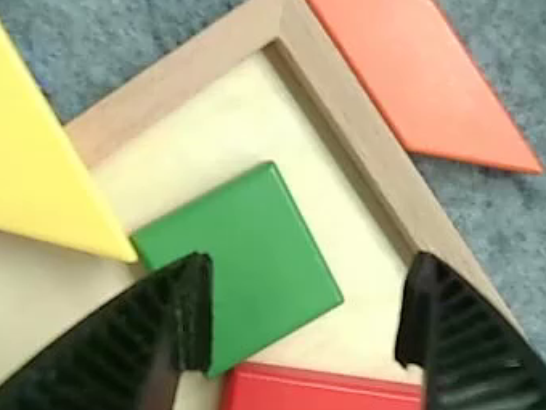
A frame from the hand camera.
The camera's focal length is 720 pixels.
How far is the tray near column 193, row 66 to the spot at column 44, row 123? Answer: About 0.033 meters, straight-line.
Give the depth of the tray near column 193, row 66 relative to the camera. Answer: I'd say 0.153 meters.
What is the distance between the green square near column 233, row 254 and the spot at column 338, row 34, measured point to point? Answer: roughly 0.053 meters
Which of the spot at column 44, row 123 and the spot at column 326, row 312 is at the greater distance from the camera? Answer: That's the spot at column 326, row 312.
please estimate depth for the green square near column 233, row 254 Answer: 0.156 meters, roughly.
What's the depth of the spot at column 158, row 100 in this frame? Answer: I'd estimate 0.152 meters.
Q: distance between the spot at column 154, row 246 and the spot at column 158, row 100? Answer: Around 0.031 meters, point to point.
